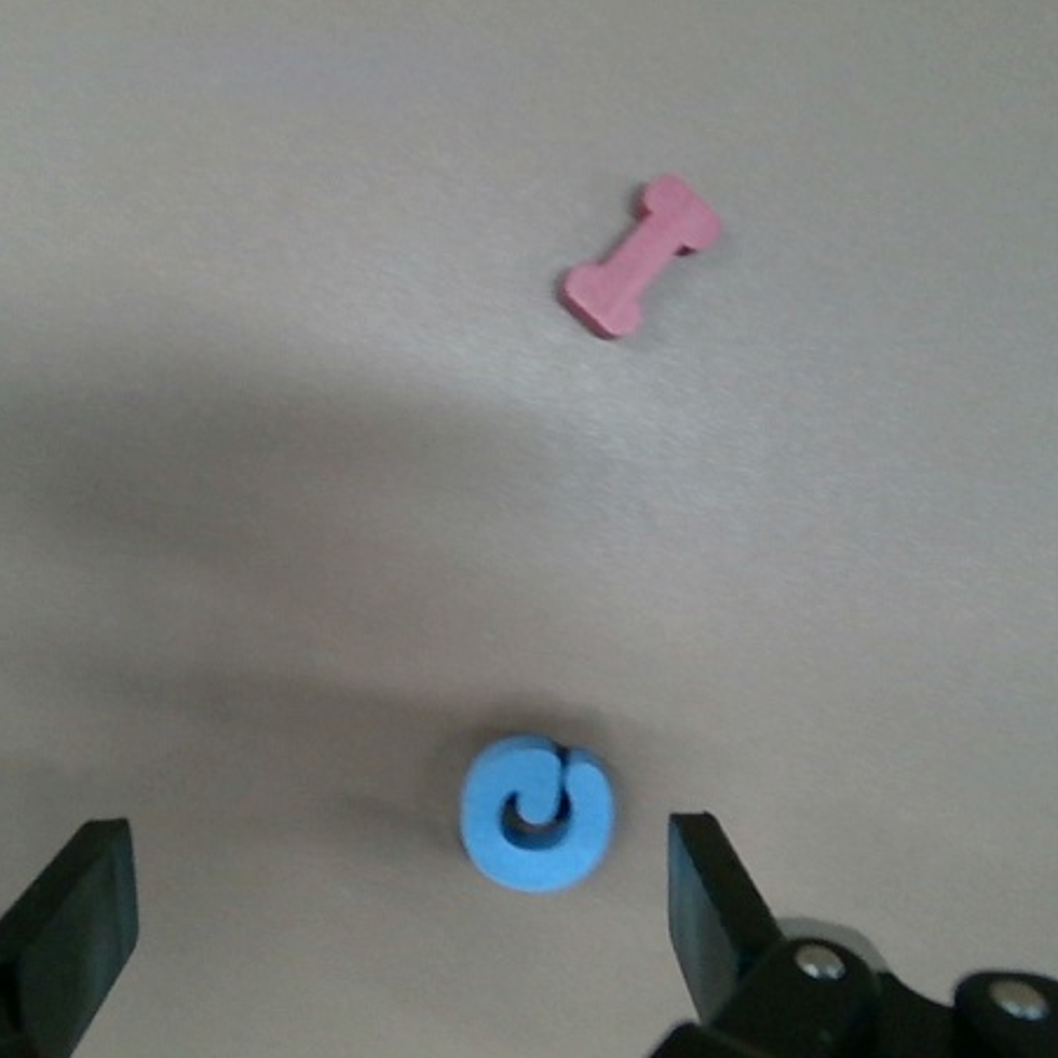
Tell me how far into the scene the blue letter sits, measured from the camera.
~0.189m.
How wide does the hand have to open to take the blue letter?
~0.032m.
